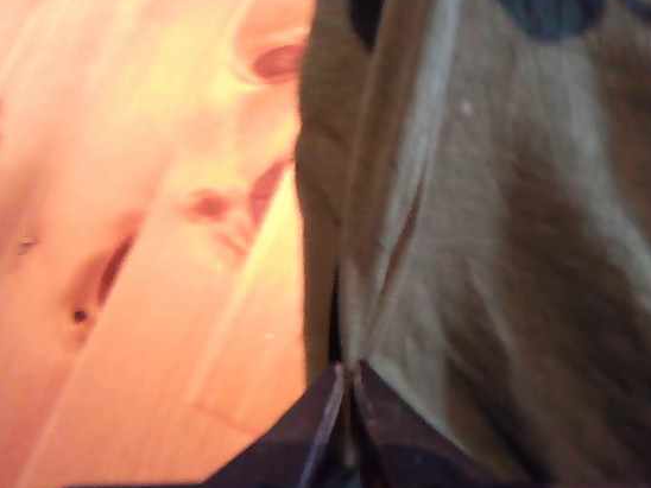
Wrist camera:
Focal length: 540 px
**whats closer to the camera pixel (x=251, y=19) or pixel (x=501, y=169)
Use a full sentence.**
Between pixel (x=251, y=19) and pixel (x=501, y=169), the one that comes first in depth is pixel (x=501, y=169).

**Give me the direct distance from pixel (x=71, y=169) to pixel (x=152, y=305). Use a full sentence.**
The distance separating pixel (x=71, y=169) and pixel (x=152, y=305) is roughly 7.3cm.

**What's the camera's distance to pixel (x=108, y=303)? Use a full sentence.**
The distance from the camera to pixel (x=108, y=303) is 22.5cm.

**Give the depth of pixel (x=71, y=169) relative to the camera. Use a full sentence.**
The scene depth at pixel (x=71, y=169) is 24.1cm.

**is the camera less than 30cm away from pixel (x=152, y=305)
Reply YES or NO.**
YES

**How far is pixel (x=17, y=220) from where the picture was taken? Use a full sentence.**
The photo places pixel (x=17, y=220) at a depth of 24.0cm.

**Quick check: how far is pixel (x=108, y=303) from pixel (x=17, y=220)? Use a full sentence.**
A straight line from pixel (x=108, y=303) to pixel (x=17, y=220) would be 5.9cm long.

